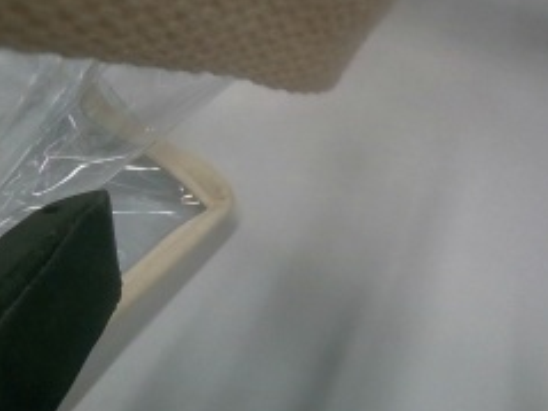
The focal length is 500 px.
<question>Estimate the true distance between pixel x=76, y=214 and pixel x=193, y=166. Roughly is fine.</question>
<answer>Around 4 inches</answer>
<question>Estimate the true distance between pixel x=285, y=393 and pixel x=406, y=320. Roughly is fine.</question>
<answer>Around 2 inches</answer>
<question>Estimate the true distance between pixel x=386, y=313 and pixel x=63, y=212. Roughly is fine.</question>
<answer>Around 4 inches</answer>
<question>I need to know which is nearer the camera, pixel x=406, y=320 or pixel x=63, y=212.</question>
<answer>Pixel x=63, y=212</answer>
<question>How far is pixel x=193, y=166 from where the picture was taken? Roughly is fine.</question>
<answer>Around 7 inches</answer>
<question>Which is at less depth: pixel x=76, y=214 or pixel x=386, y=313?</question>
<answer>Pixel x=76, y=214</answer>
